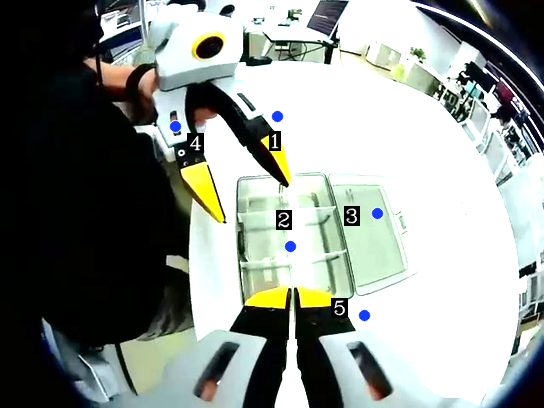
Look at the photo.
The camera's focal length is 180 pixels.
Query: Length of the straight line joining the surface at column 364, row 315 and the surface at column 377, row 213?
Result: The 3D distance between the surface at column 364, row 315 and the surface at column 377, row 213 comes to 5.9 in.
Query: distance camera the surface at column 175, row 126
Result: Along the camera's viewing axis, the surface at column 175, row 126 is 4.4 in out.
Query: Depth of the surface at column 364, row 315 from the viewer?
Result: Seen from the camera, the surface at column 364, row 315 lies at a depth of 7.7 in.
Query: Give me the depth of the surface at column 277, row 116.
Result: The z-distance from the camera to the surface at column 277, row 116 is 14.1 in.
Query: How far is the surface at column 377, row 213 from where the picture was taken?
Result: From the viewpoint of this photo, the surface at column 377, row 213 is 9.6 in away.
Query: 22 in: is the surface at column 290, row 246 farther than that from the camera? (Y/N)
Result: N
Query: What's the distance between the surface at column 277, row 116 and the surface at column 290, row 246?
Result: The distance from the surface at column 277, row 116 to the surface at column 290, row 246 is 11.1 in.
